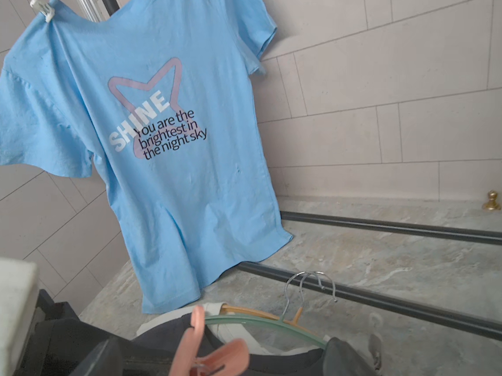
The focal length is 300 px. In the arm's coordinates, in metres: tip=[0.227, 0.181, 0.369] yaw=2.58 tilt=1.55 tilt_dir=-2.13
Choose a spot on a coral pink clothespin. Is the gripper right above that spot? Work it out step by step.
Coral pink clothespin: at (196, 375)
Where the gripper would land: below the image
Offset right in the image ≈ -0.046 m
Offset up in the image ≈ 0.047 m
Image right, in the arm's axes = (cos(yaw), sin(yaw)) = (cos(2.58), sin(2.58)) = (-0.846, 0.533)
Image up, in the arm's axes = (-sin(yaw), cos(yaw)) = (-0.533, -0.846)
Move = offset right * image right + offset up * image up = -0.046 * (-0.846, 0.533) + 0.047 * (-0.533, -0.846) = (0.014, -0.064) m
Goal = tip + move = (0.227, 0.181) + (0.014, -0.064) = (0.241, 0.117) m
Distance to move = sqrt(0.014^2 + (-0.064)^2) = 0.066 m
Lined up (within 0.02 m)? 0.066 >= 0.02, so no
